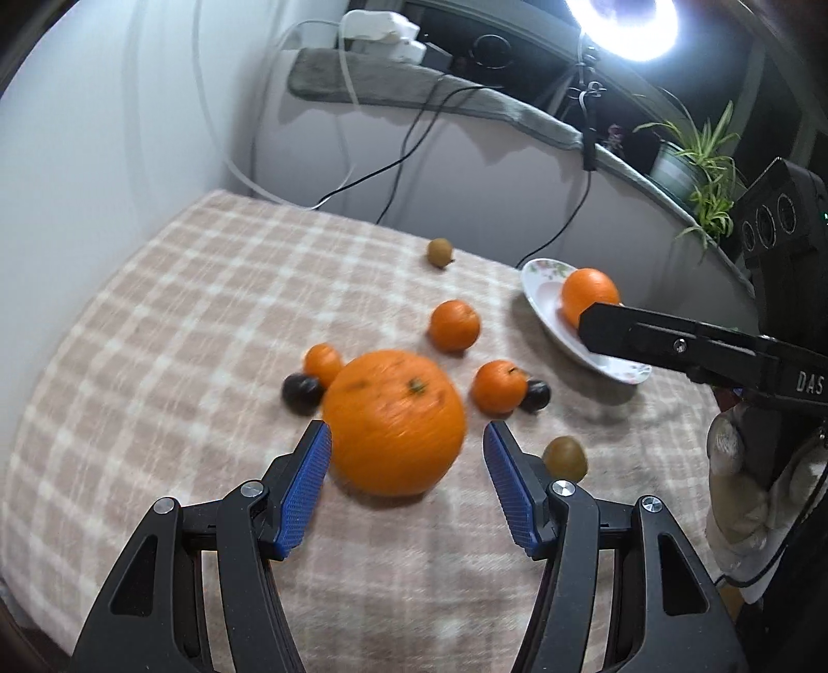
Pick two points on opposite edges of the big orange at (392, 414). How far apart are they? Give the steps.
Actual span ≈ 7.1 cm
Endpoints: (380, 351), (409, 494)
Span in the image = sqrt((409 - 380)^2 + (494 - 351)^2) = 146 px
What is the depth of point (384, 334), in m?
0.24
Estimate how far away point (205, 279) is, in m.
0.22
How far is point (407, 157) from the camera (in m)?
0.41
